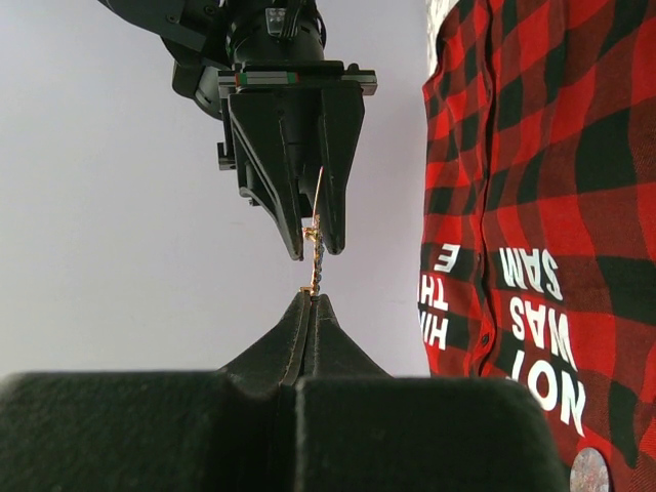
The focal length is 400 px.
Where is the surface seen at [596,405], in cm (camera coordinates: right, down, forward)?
(16.6, 9.7, 24.8)

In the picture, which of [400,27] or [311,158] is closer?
[311,158]

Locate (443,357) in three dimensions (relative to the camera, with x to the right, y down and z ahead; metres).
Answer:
(0.129, 0.122, 0.458)

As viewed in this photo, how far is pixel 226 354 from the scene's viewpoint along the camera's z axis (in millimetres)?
656

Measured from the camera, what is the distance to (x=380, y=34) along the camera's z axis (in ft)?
2.174

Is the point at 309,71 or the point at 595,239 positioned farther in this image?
the point at 595,239

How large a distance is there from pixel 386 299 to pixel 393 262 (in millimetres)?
61

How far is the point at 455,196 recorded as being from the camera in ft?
1.658

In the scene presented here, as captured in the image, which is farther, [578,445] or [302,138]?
[578,445]

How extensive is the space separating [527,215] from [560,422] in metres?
0.155

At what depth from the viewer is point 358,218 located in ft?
2.170

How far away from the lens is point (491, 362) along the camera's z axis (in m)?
0.392

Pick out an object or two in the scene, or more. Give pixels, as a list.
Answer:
- small gold ornament [318,256]

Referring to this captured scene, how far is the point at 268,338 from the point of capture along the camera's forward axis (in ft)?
0.322

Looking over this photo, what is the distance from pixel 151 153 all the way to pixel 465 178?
497 mm

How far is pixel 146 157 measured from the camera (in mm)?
658

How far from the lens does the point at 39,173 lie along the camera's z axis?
2.156ft

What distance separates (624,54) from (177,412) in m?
0.259
